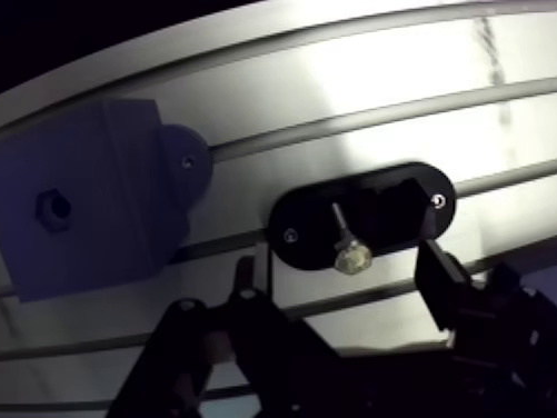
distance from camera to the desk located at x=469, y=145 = 22.1 cm
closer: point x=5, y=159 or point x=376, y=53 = Point x=5, y=159
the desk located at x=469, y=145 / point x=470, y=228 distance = 4.9 cm
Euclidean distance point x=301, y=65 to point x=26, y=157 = 14.1 cm
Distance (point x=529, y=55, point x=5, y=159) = 27.9 cm
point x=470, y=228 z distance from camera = 23.2 cm
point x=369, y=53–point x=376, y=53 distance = 0.4 cm
